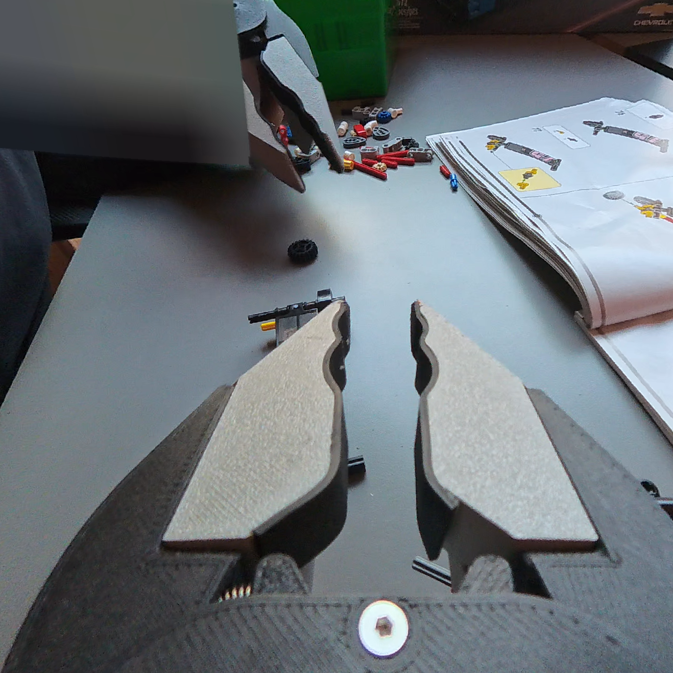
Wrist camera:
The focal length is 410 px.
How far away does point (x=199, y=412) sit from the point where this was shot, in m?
approx. 0.091 metres
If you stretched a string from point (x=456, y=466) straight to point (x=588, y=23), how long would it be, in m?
approx. 0.687 metres
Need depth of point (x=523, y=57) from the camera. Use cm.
approx. 49.6 centimetres
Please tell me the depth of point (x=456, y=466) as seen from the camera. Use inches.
approx. 2.9 inches
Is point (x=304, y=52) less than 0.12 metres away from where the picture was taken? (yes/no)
no
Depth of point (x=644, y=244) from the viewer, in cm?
approx. 21.6 centimetres
